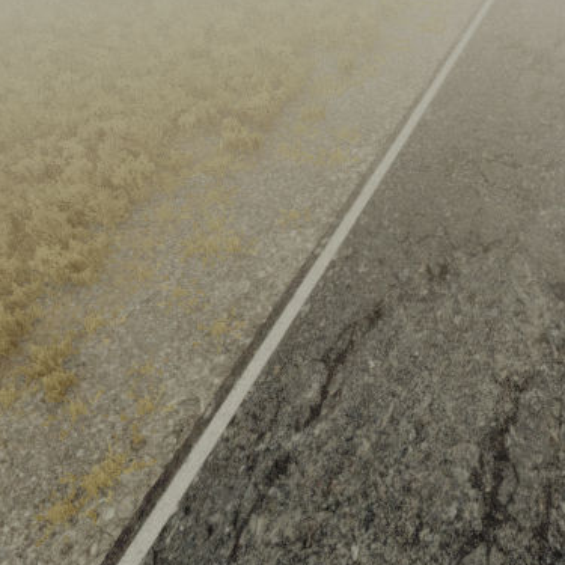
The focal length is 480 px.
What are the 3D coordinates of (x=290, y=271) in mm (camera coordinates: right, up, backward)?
(108, 169, -6340)

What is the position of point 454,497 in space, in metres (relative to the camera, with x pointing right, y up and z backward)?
(1.46, -1.78, -4.34)

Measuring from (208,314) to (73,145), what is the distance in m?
4.24

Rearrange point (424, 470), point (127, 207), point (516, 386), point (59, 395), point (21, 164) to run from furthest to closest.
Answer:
point (21, 164) > point (127, 207) > point (59, 395) > point (516, 386) > point (424, 470)

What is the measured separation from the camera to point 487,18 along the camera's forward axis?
1073cm

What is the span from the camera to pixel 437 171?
7.15 meters

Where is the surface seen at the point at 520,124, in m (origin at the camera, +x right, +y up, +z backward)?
(4.05, 2.69, -7.72)

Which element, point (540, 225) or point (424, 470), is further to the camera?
point (540, 225)

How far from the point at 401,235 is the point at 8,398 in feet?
16.2

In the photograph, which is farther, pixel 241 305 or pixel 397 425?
pixel 241 305

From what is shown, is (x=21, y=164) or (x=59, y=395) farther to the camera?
(x=21, y=164)

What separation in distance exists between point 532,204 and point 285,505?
4.96 metres

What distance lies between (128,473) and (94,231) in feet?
12.0

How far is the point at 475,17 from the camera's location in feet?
35.7

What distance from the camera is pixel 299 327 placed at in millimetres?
5639

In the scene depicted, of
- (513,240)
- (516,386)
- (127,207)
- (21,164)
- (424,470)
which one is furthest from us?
(21,164)

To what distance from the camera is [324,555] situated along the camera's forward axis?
4.21 metres

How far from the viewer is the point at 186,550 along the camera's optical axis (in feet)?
14.3

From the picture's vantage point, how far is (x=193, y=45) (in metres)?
10.6

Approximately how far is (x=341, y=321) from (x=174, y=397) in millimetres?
1980

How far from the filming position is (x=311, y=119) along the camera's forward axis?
8.65 metres

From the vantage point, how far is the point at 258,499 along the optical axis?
14.9 ft

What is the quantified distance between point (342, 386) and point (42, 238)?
16.2ft
